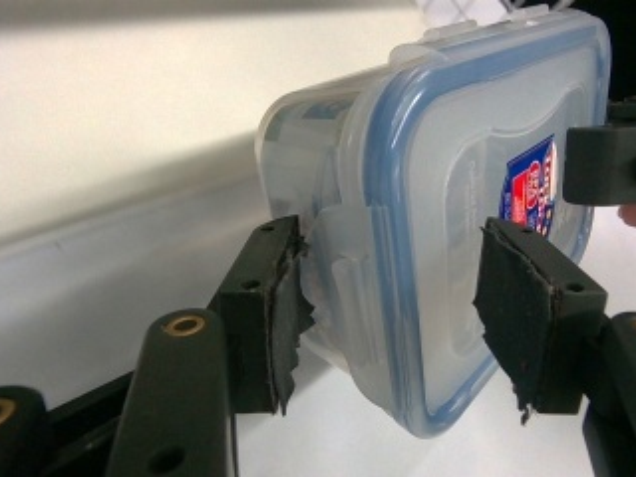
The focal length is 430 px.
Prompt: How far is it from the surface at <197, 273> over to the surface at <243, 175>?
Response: ~5.1 cm

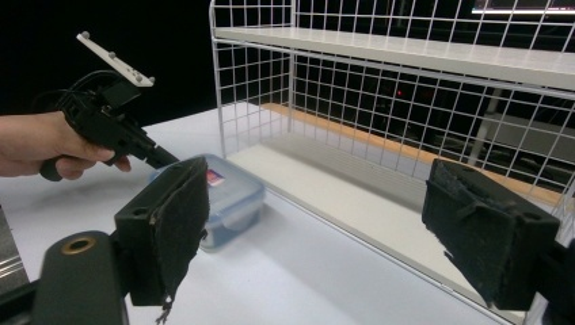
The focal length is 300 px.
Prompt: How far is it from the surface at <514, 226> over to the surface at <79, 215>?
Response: ~41.7 cm

